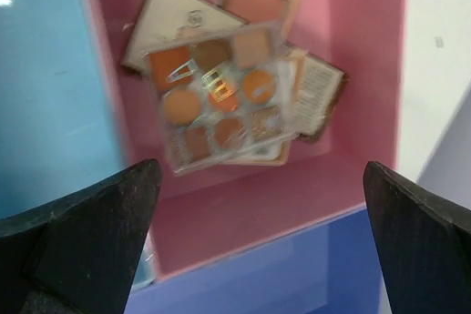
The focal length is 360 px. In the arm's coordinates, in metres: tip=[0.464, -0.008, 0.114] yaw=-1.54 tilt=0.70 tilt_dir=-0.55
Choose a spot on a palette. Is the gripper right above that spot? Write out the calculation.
Palette: at (220, 83)
Spot straight below the gripper: (227, 137)
Error right in the picture ≈ -0.002 m
Error up in the picture ≈ 0.029 m
Picture right, in the arm's axes = (cos(yaw), sin(yaw)) = (cos(-1.54), sin(-1.54)) = (0.031, -1.000)
Picture up, in the arm's axes = (-sin(yaw), cos(yaw)) = (1.000, 0.031)
Move = error right × picture right + error up × picture up = -0.002 × (0.031, -1.000) + 0.029 × (1.000, 0.031) = (0.029, 0.003) m
Goal = tip + move = (0.464, -0.008) + (0.029, 0.003) = (0.493, -0.005) m
Distance to move = √(0.029² + 0.003²) = 0.029 m
Lined up (within 0.02 m)? 0.029 ≥ 0.02, so no
